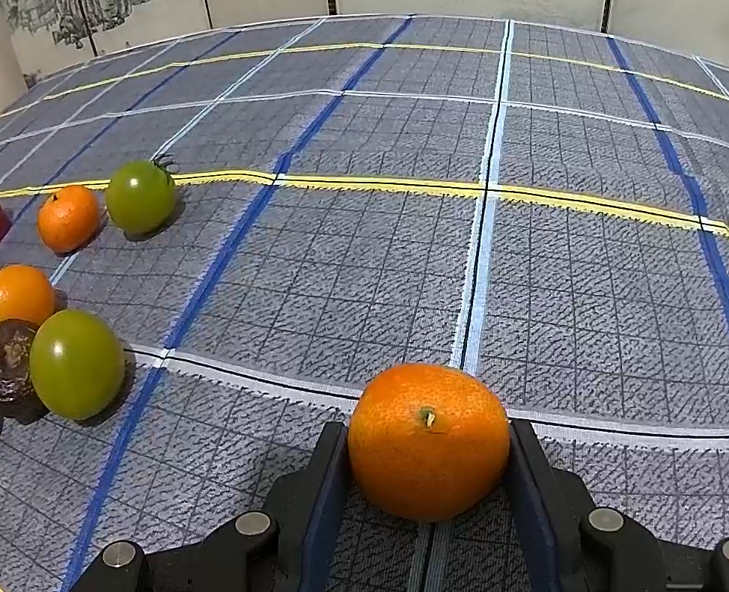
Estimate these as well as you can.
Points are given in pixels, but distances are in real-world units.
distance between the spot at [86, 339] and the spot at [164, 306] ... 4.6 centimeters
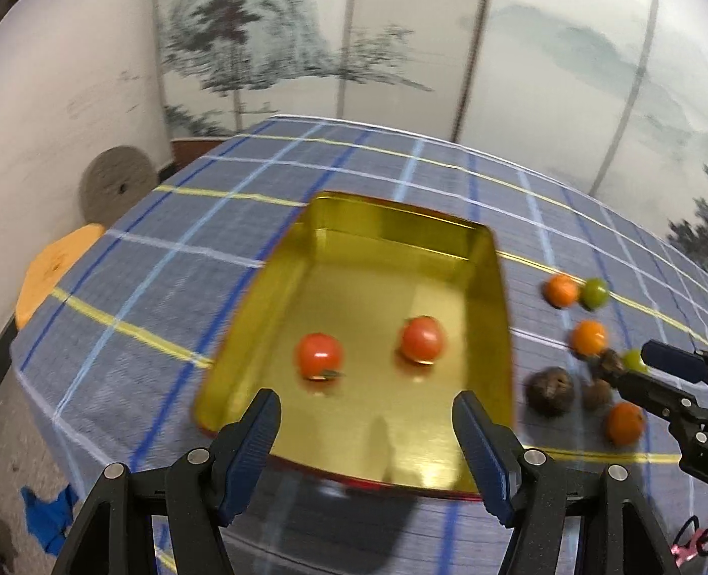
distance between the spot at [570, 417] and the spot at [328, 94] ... 124.8 centimeters
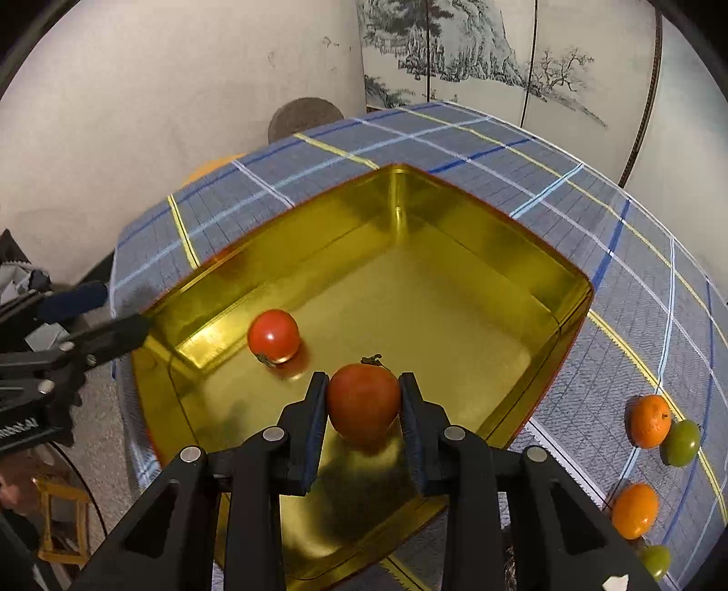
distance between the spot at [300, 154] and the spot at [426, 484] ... 38.6 centimeters
